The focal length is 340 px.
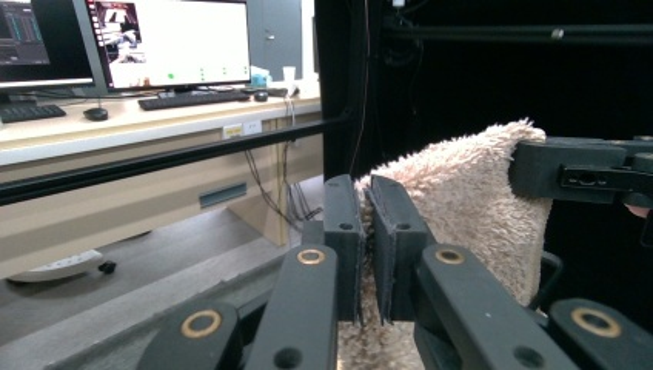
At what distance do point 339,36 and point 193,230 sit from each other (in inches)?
51.45

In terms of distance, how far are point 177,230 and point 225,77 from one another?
884mm

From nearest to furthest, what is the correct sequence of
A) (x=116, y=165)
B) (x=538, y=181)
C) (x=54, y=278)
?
(x=538, y=181)
(x=116, y=165)
(x=54, y=278)

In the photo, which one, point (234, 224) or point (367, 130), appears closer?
point (367, 130)

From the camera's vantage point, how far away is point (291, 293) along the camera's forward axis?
6.1 centimetres

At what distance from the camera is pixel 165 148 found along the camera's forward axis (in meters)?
1.175

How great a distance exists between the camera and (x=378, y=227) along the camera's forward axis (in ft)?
0.296

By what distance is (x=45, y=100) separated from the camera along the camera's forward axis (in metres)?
1.315

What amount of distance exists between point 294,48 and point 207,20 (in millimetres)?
3440

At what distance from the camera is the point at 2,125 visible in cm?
104.0

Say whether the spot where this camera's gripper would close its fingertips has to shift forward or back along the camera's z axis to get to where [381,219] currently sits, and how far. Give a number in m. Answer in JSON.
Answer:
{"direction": "back", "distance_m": 0.027}

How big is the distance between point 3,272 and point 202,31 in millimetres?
1134

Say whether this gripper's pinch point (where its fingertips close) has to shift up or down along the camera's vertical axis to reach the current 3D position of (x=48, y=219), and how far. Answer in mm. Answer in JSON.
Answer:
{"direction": "down", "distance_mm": 102}

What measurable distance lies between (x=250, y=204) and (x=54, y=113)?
943 mm

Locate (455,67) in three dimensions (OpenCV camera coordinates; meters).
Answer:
(0.442, -0.408, 1.148)

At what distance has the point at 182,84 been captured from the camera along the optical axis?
1490mm

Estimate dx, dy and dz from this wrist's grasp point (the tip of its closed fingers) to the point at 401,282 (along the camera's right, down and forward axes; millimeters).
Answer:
(8, 16, -32)

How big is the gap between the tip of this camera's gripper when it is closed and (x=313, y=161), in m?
1.607

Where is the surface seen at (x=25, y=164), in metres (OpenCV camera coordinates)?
(-0.848, -0.059, 0.932)

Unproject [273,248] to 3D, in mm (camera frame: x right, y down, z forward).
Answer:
(-276, 327, 1722)

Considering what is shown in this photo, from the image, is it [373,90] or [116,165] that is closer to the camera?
[116,165]

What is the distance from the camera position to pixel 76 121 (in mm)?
1114

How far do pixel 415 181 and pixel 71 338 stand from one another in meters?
1.543

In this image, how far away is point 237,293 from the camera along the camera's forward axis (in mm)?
1423

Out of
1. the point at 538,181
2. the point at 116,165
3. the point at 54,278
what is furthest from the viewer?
the point at 54,278

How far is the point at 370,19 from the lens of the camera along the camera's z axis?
1.174 meters

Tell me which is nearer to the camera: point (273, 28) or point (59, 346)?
point (59, 346)
